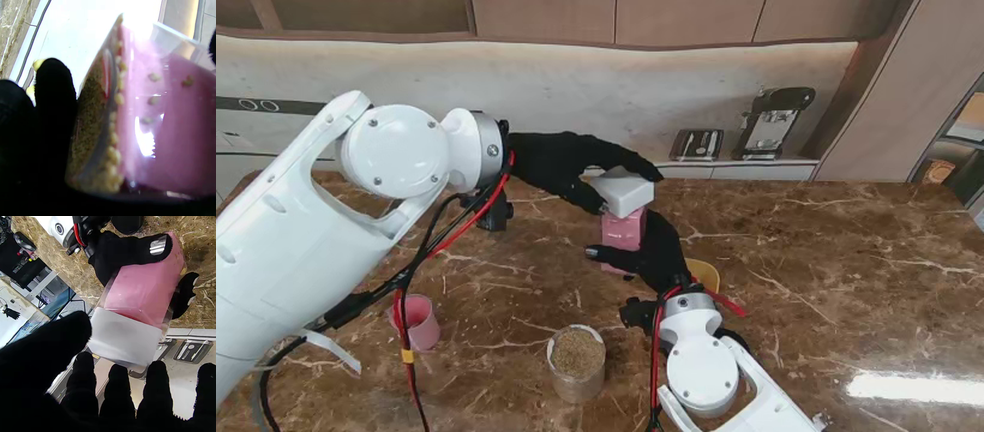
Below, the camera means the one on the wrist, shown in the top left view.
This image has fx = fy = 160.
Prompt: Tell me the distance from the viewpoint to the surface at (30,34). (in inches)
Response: ~19.1 inches.

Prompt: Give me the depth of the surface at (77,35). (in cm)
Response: ~47.8 centimetres.

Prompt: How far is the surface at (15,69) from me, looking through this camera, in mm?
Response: ~457 millimetres.

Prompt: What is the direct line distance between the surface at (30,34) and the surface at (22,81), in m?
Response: ~0.149 metres.

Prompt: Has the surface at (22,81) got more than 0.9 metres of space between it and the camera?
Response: No.

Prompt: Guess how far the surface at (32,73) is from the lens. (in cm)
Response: ~46.1 centimetres.

